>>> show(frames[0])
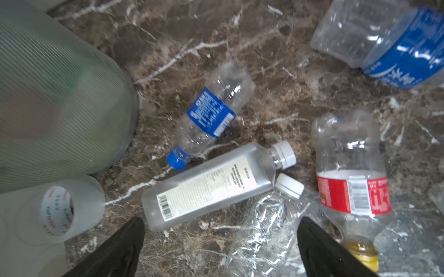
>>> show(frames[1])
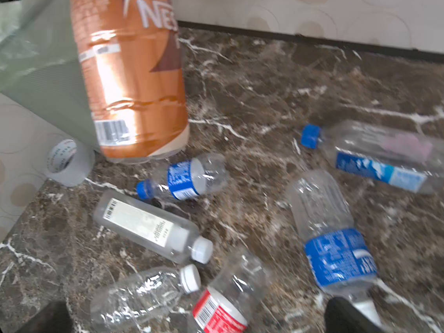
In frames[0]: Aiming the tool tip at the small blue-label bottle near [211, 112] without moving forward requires 0 inches left and 1 inch up.
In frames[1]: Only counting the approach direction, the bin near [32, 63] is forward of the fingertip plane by 11 inches.
